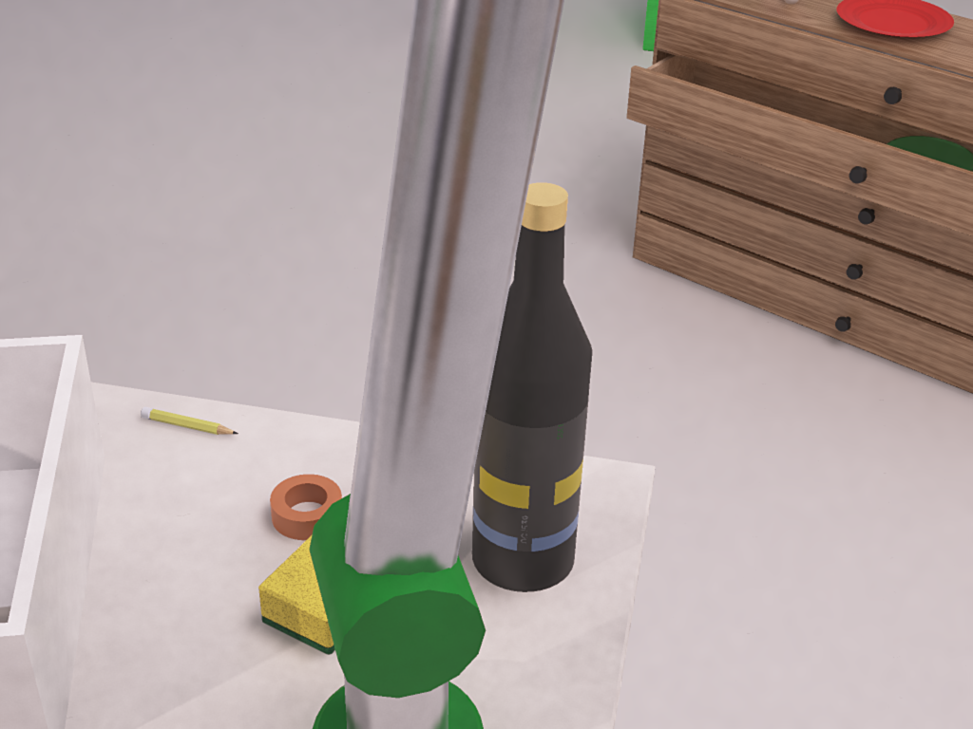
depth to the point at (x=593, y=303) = 97 inches.
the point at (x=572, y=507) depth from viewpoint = 37 inches.
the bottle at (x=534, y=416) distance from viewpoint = 34 inches.
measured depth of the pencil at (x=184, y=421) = 43 inches.
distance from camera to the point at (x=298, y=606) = 35 inches.
